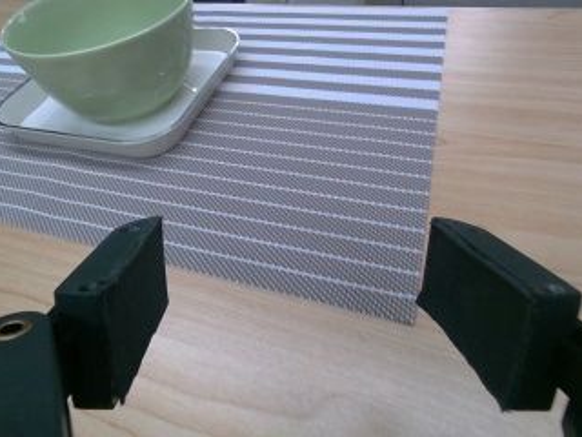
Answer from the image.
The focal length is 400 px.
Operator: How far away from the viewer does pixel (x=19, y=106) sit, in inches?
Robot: around 11.1in
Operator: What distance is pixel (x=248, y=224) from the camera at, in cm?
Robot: around 20.9cm
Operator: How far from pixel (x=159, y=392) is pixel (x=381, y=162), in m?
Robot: around 0.165m
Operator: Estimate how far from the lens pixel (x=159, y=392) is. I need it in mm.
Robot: around 156mm
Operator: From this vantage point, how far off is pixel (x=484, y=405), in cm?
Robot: around 14.8cm
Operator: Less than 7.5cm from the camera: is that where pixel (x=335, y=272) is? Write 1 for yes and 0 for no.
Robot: 0
